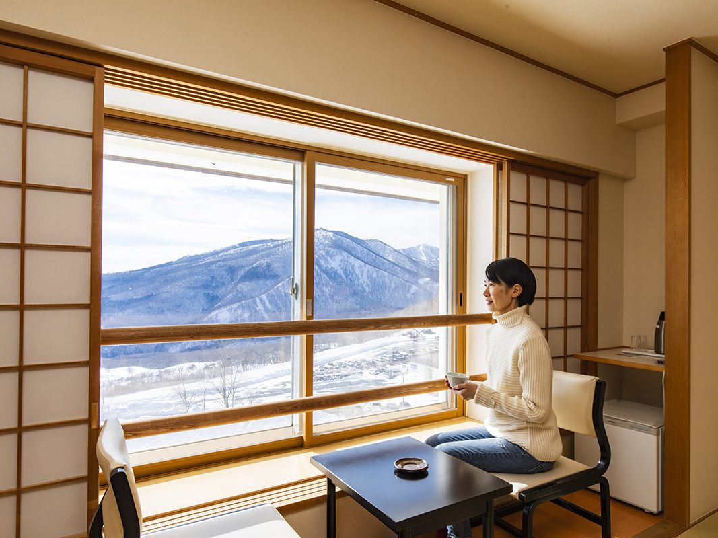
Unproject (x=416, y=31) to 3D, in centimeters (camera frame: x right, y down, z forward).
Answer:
(29, -118, 221)

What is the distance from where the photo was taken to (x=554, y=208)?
3037 millimetres

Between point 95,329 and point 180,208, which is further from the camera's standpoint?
point 180,208

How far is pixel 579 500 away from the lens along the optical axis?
2583 millimetres

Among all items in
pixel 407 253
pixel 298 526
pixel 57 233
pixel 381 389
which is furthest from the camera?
pixel 407 253

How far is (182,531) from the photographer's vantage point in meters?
1.50

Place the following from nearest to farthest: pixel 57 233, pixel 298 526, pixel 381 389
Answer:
pixel 57 233, pixel 298 526, pixel 381 389

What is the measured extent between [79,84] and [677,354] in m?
2.95

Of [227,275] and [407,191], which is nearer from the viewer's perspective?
[227,275]

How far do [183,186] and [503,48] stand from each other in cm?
193

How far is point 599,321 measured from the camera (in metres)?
3.20

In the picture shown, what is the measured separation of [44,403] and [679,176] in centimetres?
301

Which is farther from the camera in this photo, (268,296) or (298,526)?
(268,296)

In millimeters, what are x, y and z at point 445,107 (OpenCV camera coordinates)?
(451, -841, 2310)

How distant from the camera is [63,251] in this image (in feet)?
5.07

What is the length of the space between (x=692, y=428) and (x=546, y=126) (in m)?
1.89

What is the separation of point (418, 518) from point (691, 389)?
186cm

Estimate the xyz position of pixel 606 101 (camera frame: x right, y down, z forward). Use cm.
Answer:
(175, -119, 309)

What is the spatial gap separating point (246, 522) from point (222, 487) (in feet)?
1.82

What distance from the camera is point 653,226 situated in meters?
3.14

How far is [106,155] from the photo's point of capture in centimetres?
210

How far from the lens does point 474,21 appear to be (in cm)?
227

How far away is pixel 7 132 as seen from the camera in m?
1.48
